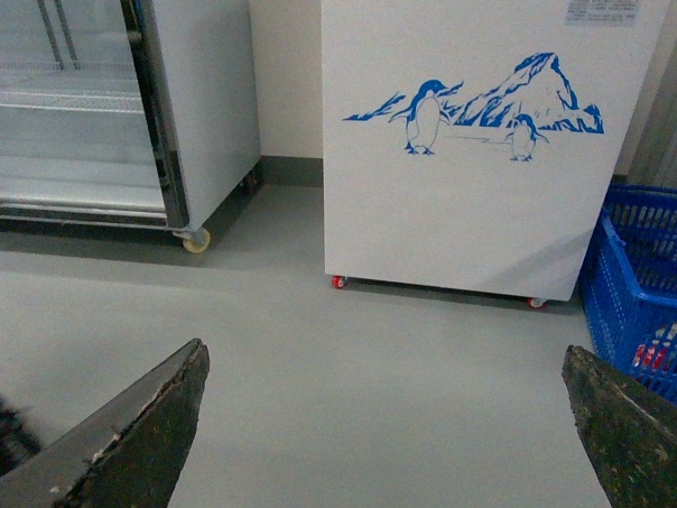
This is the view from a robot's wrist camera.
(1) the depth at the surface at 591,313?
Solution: 79.0 centimetres.
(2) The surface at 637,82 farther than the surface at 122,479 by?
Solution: 58.5 centimetres.
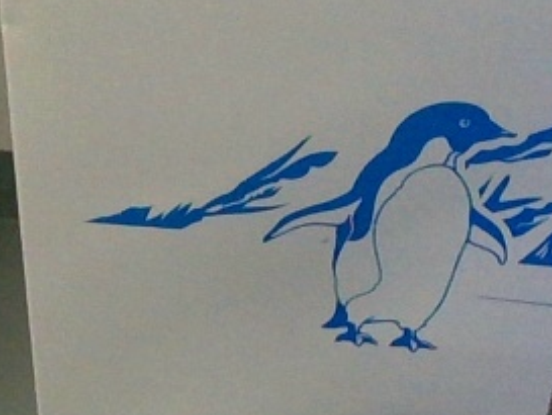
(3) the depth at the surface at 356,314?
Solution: 39.3 centimetres.
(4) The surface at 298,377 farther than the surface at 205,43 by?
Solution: 8.5 centimetres.
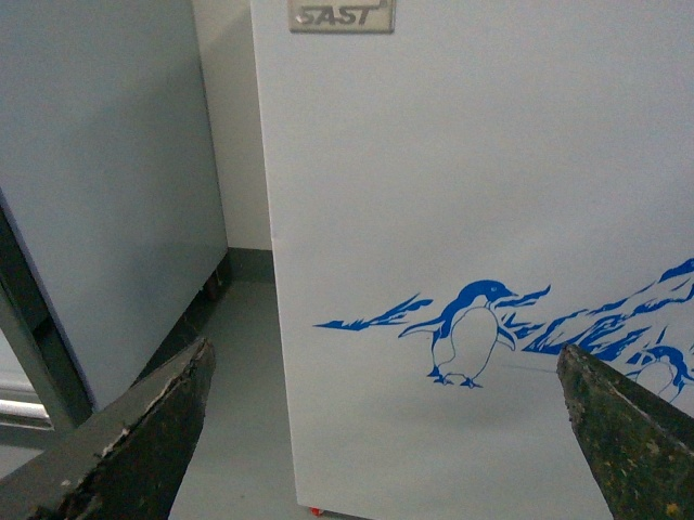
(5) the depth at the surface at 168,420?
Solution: 7.9 centimetres.
